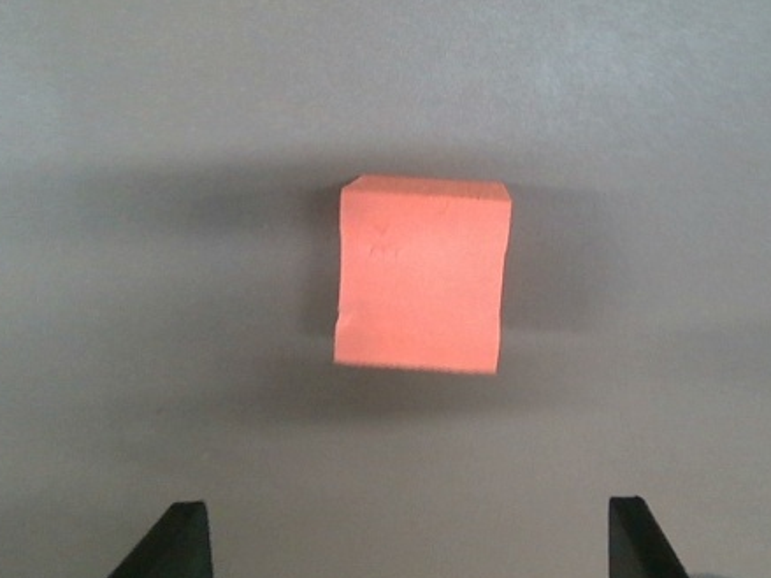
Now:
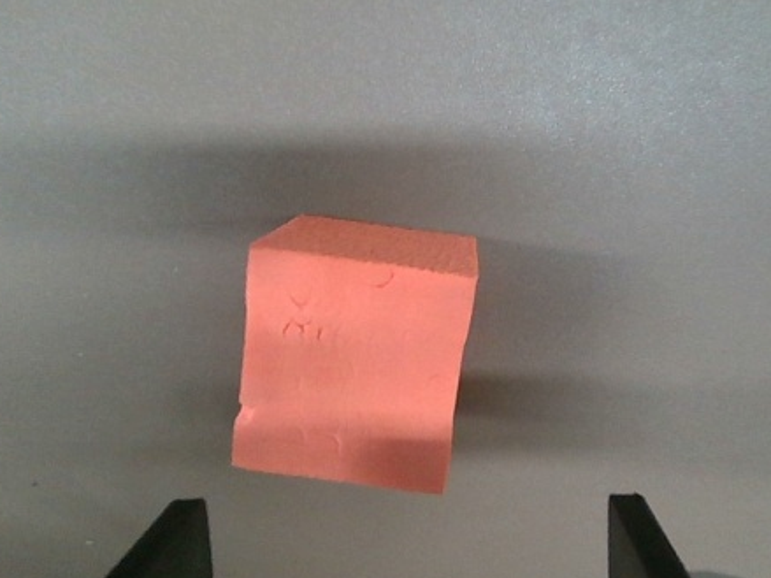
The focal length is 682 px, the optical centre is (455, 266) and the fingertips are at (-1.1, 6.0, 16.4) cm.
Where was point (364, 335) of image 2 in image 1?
[430, 252]
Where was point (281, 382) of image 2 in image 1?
[370, 292]
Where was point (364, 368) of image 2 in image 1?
[431, 277]
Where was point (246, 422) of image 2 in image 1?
[344, 325]
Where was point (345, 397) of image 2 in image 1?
[417, 301]
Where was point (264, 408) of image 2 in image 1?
[357, 313]
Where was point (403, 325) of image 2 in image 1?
[458, 243]
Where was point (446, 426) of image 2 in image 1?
[495, 318]
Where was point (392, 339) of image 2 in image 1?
[451, 254]
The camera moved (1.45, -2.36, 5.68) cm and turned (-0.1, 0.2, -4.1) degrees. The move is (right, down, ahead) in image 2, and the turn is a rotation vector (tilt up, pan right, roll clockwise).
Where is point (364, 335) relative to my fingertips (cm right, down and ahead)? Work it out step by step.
Match in image 1: (430, 252)
Lens distortion: small
Without the rotation = (430, 252) rotated by (0.1, -0.2, 4.1) degrees = (429, 249)
Parallax in y = 249 − 335 = -86 px
Pixels from centre = 249 − 266 = -17 px
Depth = (focal length × move down − pixels from centre × move ahead) ÷ parallax = (682 × (-2.36) − (-17) × 5.68) ÷ (-86) = (-1609.52 − (-96.56)) ÷ (-86) = -1512.96 ÷ (-86) = 17.6 cm
Right of the camera = (x − centre x) × depth ÷ focal length = (364 − 455) × 17.6 ÷ 682 = -2.3 cm
Down from the camera = (y − centre y) × depth ÷ focal length = (335 − 266) × 17.6 ÷ 682 = 1.8 cm
From the fingertips = (right, down, depth) − fingertips = (-2.3, 1.8, 17.6) − (-1.1, 6.0, 16.4) = (-1.2, -4.2, 1.2) cm
Between the fingers? no
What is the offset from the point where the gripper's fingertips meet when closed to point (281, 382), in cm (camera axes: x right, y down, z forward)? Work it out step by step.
Match in image 1: (370, 292)
Lens distortion: small
Without the rotation = (370, 292) rotated by (0.1, -0.2, 4.1) degrees = (366, 285)
Parallax in y = 285 − 382 = -97 px
Pixels from centre = 285 − 266 = 19 px
Depth = (focal length × move down − pixels from centre × move ahead) ÷ parallax = (682 × (-2.36) − 19 × 5.68) ÷ (-97) = (-1609.52 − 107.92) ÷ (-97) = -1717.44 ÷ (-97) = 17.7 cm
Right of the camera = (x − centre x) × depth ÷ focal length = (281 − 455) × 17.7 ÷ 682 = -4.5 cm
Down from the camera = (y − centre y) × depth ÷ focal length = (382 − 266) × 17.7 ÷ 682 = 3.0 cm
From the fingertips = (right, down, depth) − fingertips = (-4.5, 3.0, 17.7) − (-1.1, 6.0, 16.4) = (-3.4, -3.0, 1.3) cm
Between the fingers? no
